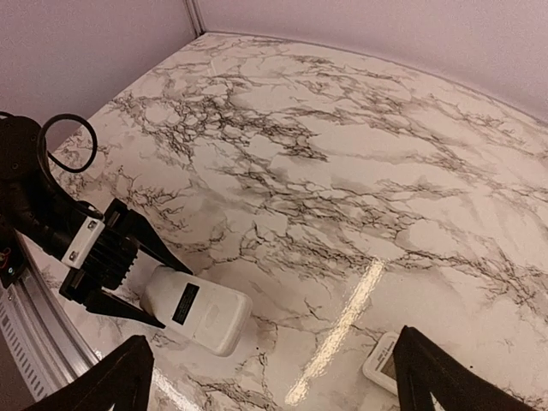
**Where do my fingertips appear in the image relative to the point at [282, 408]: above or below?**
above

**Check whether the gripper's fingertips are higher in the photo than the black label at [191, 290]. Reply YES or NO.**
NO

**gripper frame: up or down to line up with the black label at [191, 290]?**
down

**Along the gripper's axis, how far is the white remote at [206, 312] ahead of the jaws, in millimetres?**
101

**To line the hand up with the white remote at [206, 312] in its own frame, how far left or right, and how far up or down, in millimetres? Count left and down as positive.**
[51, 91]

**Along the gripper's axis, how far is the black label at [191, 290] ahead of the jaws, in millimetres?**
126

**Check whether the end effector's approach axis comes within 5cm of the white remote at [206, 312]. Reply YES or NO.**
NO

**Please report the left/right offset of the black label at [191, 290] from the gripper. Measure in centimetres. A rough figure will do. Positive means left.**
7

